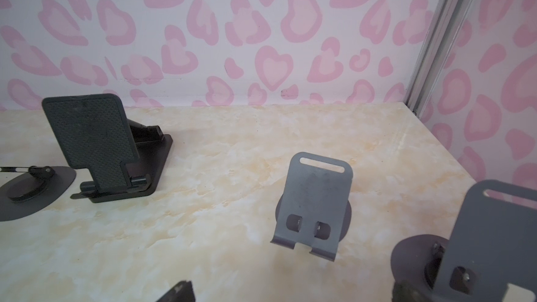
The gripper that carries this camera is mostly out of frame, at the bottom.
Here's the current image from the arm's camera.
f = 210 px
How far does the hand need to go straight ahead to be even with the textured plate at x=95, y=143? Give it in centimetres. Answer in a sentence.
The gripper's remaining advance to be level with the textured plate at x=95, y=143 is 14.5 centimetres.

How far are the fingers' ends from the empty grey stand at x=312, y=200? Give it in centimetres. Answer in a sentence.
The Euclidean distance from the gripper fingertips to the empty grey stand at x=312, y=200 is 10.0 centimetres.

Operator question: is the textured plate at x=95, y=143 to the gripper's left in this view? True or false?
true

